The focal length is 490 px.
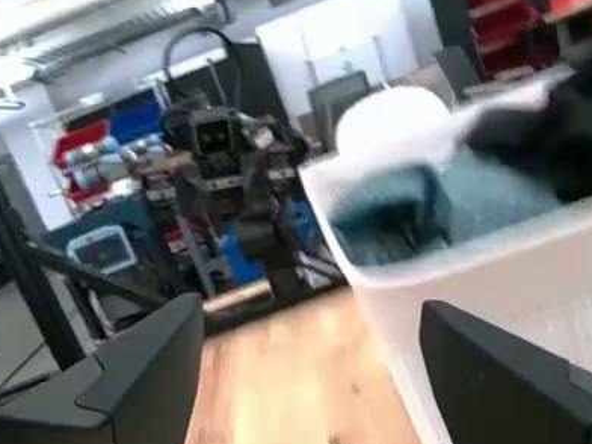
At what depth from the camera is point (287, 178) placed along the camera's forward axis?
58.5 cm

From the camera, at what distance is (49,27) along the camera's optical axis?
483.2 cm

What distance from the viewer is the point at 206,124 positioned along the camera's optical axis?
0.56 metres

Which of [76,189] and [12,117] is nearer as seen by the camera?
[76,189]

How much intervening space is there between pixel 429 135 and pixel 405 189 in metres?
0.19

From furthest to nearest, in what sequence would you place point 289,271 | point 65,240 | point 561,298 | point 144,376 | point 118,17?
1. point 118,17
2. point 65,240
3. point 289,271
4. point 561,298
5. point 144,376

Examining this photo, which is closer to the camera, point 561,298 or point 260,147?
point 561,298

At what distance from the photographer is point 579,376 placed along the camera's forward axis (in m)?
0.07

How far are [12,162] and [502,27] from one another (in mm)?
4908

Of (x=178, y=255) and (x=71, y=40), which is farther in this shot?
(x=71, y=40)

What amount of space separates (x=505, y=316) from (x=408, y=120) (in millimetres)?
1741

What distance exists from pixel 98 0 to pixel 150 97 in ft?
3.39

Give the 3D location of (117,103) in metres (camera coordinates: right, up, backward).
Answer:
(-1.839, 1.213, -4.907)

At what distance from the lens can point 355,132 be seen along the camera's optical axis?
180.2 centimetres

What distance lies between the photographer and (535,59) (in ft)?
13.68

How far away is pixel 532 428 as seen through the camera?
0.07m

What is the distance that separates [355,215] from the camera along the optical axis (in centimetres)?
31.6

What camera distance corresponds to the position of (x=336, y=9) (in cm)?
479.1

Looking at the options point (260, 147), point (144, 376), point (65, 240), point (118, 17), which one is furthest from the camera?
point (118, 17)

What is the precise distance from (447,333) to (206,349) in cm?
66.7

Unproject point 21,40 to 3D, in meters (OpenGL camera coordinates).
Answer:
(-2.823, 1.872, -4.859)

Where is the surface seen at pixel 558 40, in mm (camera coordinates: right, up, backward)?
(2019, 1405, -3883)

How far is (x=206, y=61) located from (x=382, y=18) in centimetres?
176.4
